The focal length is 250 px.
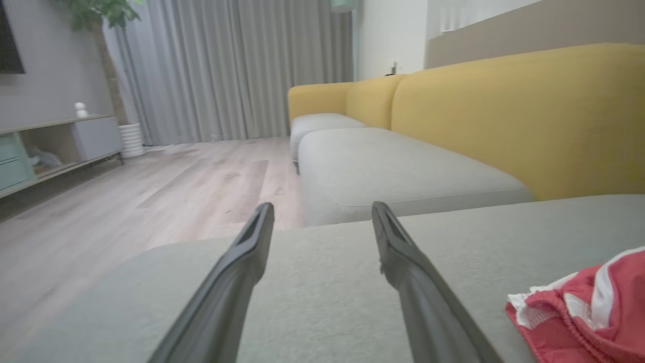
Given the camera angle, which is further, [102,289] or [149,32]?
[149,32]

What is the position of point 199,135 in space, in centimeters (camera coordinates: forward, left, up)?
(343.1, 172.1, 79.3)

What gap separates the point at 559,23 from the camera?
812mm

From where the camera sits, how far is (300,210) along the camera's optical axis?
1300 mm

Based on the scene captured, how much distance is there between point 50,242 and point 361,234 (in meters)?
1.550

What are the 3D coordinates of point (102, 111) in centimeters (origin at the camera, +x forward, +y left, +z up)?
(253.9, 235.1, 85.8)

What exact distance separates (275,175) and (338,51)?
2395mm

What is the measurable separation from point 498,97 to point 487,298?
0.782 m

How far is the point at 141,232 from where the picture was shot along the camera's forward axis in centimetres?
116.8

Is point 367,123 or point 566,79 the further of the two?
point 367,123

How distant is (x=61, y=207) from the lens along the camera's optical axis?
4.912ft

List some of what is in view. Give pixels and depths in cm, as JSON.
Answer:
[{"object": "yellow sofa", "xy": [504, 111], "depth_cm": 75.0}]

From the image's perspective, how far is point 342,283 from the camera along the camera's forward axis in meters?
0.272

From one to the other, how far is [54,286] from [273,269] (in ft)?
3.517

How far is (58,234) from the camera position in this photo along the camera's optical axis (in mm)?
1172

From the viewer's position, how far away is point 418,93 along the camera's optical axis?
4.129 feet

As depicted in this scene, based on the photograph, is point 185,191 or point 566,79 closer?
point 566,79

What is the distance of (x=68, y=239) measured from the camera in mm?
1131
